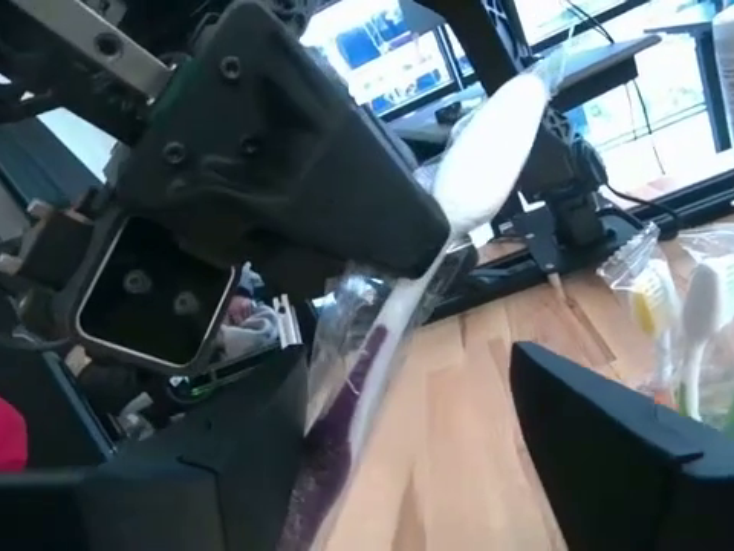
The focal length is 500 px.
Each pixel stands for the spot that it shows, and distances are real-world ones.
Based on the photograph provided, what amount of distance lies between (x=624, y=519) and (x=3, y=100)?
150mm

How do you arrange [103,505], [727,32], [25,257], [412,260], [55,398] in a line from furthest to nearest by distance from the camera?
[55,398]
[727,32]
[25,257]
[412,260]
[103,505]

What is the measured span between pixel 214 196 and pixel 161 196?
0.046 feet

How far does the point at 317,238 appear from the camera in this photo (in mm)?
109

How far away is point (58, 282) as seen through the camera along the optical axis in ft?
0.505

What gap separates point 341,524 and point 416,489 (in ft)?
0.219

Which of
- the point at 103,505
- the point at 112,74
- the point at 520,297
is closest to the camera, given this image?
the point at 103,505

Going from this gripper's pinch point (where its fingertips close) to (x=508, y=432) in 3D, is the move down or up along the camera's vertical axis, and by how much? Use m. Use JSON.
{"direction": "down", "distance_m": 0.112}

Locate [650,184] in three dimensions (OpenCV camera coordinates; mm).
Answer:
(388, -125, 672)

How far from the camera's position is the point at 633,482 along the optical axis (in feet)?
0.214

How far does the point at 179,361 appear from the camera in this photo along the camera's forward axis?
0.543ft

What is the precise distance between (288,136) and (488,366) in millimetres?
420

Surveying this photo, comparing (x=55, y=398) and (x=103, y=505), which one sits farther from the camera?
(x=55, y=398)

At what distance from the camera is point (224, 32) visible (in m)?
0.115

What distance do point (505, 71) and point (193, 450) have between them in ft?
1.606

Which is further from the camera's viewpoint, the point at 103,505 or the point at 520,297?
the point at 520,297

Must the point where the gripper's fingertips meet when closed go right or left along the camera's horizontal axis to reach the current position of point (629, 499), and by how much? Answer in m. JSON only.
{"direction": "right", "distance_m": 0.024}

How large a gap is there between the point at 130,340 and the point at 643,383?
0.383 meters

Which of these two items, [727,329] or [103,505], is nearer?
[103,505]

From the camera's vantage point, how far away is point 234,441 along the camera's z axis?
6.5cm

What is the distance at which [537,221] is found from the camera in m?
0.713

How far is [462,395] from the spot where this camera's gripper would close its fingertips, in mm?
390

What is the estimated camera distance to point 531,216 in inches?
28.96

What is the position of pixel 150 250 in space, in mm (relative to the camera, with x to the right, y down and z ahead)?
(-69, -8, 157)

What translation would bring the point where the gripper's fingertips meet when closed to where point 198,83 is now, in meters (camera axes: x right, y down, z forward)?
(-0.051, -0.064, 0.008)

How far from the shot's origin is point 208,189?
0.121m

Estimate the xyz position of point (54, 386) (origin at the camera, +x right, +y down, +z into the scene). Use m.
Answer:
(-1.518, 0.538, 2.393)
